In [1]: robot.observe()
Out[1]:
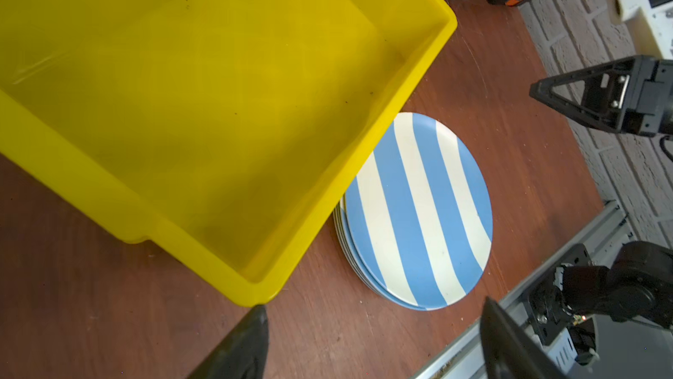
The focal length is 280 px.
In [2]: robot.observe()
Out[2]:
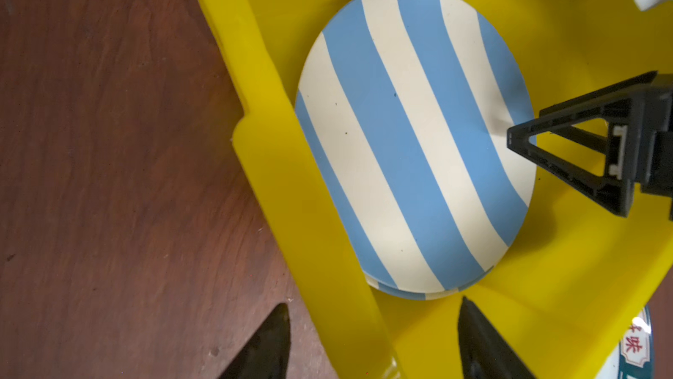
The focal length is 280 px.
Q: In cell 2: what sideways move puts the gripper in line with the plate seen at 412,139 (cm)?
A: Best guess: 2.7 centimeters right.
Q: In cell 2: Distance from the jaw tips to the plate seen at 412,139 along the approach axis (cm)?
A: Close to 12.0 centimeters.
